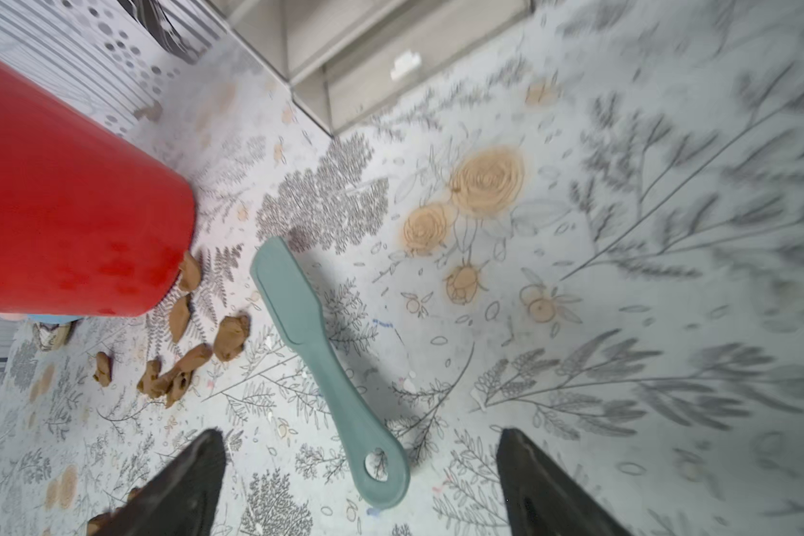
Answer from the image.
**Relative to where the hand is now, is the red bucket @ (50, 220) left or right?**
Should be left.

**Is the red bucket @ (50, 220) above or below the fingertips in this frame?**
The red bucket @ (50, 220) appears above the fingertips in the frame.

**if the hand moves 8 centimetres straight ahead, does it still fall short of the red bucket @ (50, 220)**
yep

